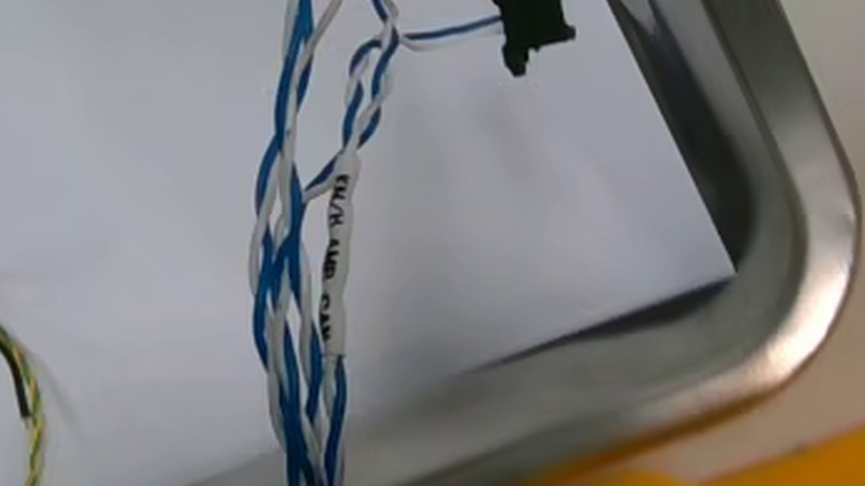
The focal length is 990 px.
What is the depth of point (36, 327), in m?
0.232
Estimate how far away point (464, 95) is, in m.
0.206
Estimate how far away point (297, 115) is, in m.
0.211
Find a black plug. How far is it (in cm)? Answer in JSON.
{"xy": [527, 21], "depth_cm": 20.1}
